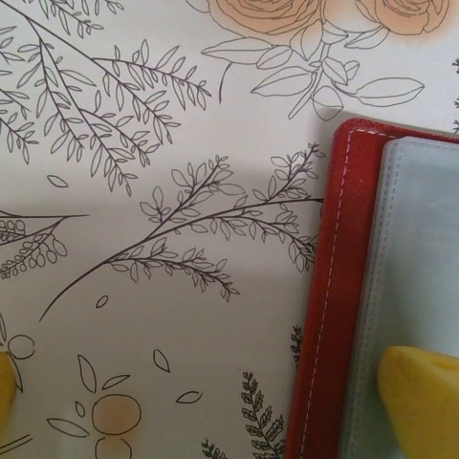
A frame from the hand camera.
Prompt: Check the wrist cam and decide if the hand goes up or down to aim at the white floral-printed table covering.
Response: Up.

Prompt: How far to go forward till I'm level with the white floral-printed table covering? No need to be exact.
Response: Roughly 3cm.

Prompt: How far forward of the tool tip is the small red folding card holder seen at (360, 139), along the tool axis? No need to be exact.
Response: Roughly 3cm.

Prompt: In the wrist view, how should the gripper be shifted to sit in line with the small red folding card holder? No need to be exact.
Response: Right: 4cm, up: 5cm.

